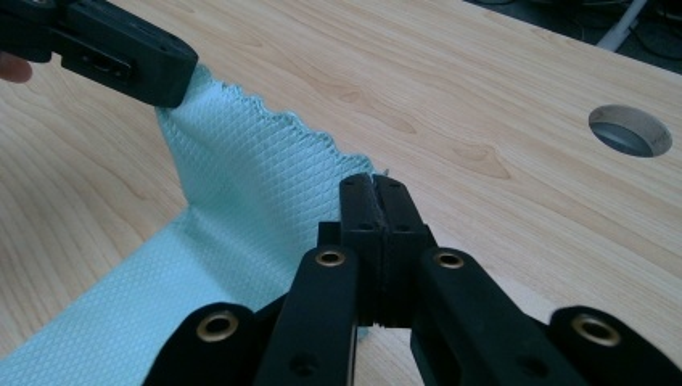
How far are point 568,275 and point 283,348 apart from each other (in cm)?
18.3

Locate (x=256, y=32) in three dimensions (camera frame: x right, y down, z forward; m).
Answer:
(-0.077, -0.147, 0.320)

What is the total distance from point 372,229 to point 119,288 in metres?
0.166

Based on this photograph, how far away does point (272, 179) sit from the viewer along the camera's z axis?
139mm

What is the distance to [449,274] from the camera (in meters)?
0.066

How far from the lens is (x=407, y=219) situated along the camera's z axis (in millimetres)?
82

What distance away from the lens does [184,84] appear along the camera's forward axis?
136 mm

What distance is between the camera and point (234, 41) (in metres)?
0.313

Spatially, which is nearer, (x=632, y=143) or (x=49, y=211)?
(x=49, y=211)

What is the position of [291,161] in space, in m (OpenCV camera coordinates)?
(-0.016, -0.010, 0.118)

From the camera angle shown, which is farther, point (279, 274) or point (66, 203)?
point (66, 203)

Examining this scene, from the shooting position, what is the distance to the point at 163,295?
180mm

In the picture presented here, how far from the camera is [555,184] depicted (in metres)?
0.213

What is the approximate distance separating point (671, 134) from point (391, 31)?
22.0cm

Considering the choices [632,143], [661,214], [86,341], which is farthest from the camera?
[632,143]

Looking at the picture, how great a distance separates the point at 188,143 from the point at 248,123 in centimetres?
3.6

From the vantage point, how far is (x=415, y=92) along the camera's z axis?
0.266 metres
